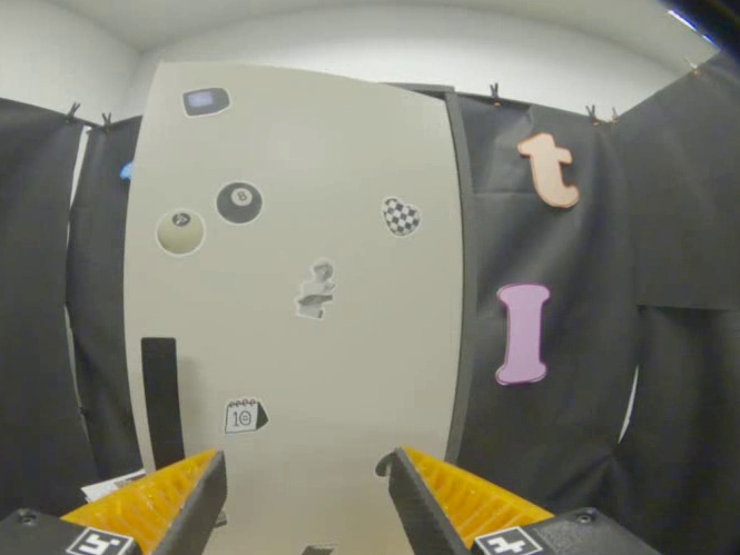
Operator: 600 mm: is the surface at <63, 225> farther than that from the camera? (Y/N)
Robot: Y
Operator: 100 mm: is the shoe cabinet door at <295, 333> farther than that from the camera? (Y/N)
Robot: Y
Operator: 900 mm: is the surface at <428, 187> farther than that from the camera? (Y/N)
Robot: N
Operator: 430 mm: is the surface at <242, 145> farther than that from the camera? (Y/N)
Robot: N
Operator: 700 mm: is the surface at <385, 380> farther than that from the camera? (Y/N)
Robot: N
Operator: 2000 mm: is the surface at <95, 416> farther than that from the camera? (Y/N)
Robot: N
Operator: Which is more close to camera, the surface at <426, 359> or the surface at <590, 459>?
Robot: surface at <426, 359>
